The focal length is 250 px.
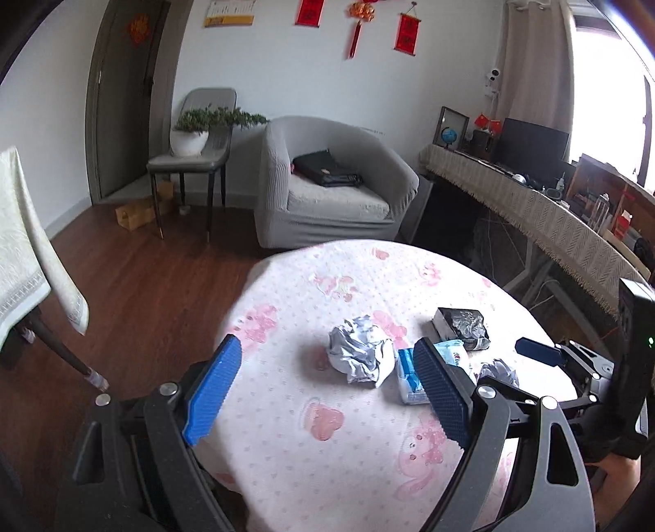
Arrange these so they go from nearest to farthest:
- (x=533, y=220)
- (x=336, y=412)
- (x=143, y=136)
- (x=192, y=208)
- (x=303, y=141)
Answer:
(x=336, y=412) < (x=533, y=220) < (x=303, y=141) < (x=192, y=208) < (x=143, y=136)

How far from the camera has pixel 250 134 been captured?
1317 mm

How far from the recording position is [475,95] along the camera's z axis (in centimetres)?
123.3

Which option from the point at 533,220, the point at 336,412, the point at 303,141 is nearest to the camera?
the point at 336,412

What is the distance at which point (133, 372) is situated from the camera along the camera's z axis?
1.913 feet

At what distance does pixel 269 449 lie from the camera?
14.1cm

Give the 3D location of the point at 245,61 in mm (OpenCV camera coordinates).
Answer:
(-476, -1253, 1056)

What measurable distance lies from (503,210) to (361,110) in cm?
102.4

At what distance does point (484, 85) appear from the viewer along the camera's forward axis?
1175mm

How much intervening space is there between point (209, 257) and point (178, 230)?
37.8 cm

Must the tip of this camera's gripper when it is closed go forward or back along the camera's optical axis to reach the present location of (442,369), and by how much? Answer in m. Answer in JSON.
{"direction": "back", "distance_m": 0.043}

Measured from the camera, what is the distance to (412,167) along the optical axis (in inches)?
62.09

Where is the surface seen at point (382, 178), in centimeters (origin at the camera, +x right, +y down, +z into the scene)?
(28.2, -46.3, 117.2)

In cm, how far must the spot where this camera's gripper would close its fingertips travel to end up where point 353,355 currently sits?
7.6

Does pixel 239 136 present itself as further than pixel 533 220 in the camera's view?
Yes

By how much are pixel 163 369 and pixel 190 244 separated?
744mm

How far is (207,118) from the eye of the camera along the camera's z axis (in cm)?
92.6

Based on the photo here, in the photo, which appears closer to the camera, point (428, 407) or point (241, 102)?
point (428, 407)

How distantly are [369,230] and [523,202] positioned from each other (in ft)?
2.379

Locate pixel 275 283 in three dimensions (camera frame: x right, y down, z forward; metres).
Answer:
(-0.058, 0.014, 0.290)

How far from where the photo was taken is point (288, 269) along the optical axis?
1.043ft

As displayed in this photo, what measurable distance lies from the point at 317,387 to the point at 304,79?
1.588 metres

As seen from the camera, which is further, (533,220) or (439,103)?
(439,103)

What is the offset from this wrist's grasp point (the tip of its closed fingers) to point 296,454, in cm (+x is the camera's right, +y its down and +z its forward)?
(-2.0, 9.5, 1.2)

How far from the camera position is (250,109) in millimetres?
1244

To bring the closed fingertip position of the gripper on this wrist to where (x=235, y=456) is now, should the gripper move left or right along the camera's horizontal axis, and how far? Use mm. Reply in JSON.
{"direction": "left", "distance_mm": 62}

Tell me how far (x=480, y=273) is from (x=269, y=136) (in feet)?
5.003
